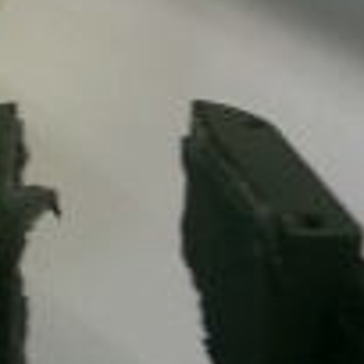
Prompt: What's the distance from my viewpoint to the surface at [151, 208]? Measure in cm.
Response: 17.6 centimetres.

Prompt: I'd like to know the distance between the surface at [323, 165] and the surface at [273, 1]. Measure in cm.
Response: 4.8 centimetres.

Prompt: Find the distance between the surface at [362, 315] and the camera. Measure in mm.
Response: 76 millimetres.

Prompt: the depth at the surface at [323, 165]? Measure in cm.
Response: 18.4 centimetres.

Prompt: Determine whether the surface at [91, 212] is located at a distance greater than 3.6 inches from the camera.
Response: Yep.

